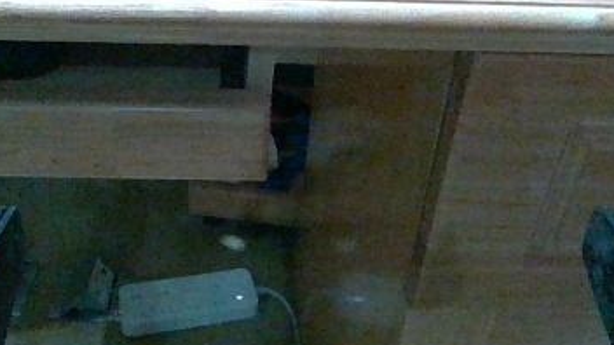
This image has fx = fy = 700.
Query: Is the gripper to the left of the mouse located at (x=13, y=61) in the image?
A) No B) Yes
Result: A
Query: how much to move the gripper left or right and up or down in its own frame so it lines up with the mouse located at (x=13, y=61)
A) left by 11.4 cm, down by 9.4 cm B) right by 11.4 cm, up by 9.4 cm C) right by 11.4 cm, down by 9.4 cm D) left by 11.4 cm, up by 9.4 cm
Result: A
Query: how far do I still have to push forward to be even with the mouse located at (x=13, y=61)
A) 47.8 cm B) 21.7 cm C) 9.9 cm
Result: B
